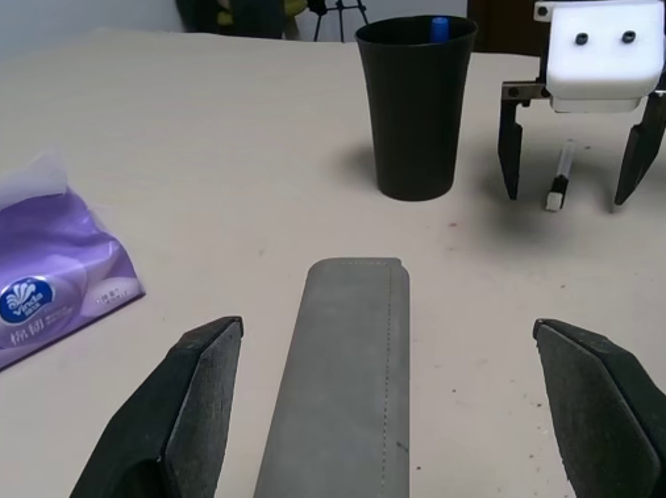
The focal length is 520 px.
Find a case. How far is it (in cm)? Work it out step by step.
Location: (341, 380)
Edges: (278, 395), (408, 396)
Size in the image = sqrt((408 - 278)^2 + (396 - 395)^2) = 130 px
True size ≈ 5.6 cm
Distance = focal length * true size / size in the image = 520 * 5.6 / 130 = 22.4 cm
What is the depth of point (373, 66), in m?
0.33
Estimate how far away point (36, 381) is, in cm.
27.1
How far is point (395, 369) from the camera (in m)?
0.23
